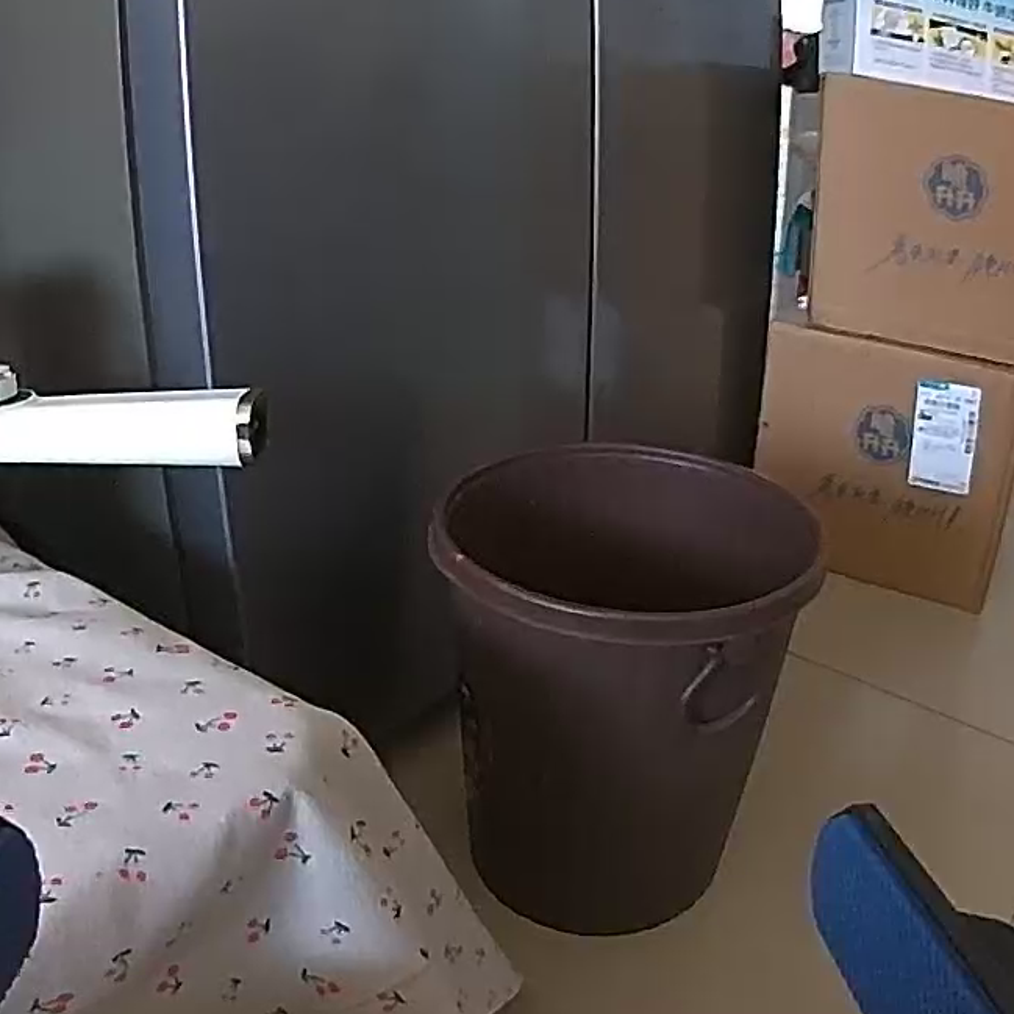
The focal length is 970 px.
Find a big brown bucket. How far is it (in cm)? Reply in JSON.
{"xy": [622, 683], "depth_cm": 52.7}
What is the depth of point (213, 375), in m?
0.564
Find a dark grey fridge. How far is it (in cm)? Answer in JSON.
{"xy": [380, 119], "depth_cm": 59.3}
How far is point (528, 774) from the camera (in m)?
0.605
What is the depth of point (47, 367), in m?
0.716
